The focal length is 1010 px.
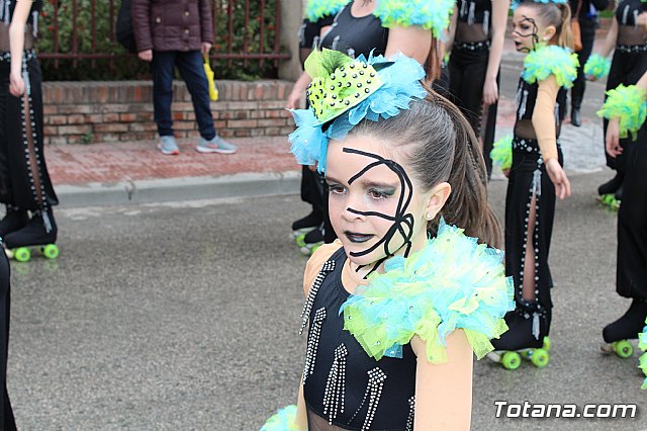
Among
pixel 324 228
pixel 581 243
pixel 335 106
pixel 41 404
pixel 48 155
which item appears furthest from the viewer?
pixel 48 155

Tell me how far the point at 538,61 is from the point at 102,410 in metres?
2.52

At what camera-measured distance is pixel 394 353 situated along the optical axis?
7.03 feet

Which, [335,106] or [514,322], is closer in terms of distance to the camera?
[335,106]

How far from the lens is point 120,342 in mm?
5133

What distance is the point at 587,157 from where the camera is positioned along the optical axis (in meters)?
10.4

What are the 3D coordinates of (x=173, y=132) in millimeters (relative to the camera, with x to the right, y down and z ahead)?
(-1423, -790, 9602)

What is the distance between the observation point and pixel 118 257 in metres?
6.54

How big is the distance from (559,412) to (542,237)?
2.82 feet

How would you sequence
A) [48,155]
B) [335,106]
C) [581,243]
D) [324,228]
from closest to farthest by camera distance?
[335,106] → [324,228] → [581,243] → [48,155]

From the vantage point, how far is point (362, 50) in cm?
482

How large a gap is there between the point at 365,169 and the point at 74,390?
285 centimetres

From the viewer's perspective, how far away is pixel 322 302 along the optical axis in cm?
235

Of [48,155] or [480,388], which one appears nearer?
[480,388]

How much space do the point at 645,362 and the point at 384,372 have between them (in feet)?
3.73

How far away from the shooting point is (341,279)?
92.9 inches

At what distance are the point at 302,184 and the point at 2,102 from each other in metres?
2.04

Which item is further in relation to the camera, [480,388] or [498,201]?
[498,201]

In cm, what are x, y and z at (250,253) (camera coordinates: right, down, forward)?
(-49, 25, 675)

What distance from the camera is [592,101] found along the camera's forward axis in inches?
563

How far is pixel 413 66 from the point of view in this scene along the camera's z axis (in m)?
2.22

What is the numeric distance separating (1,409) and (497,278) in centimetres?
161

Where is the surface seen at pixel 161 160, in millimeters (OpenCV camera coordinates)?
(-1443, -490, 9008)
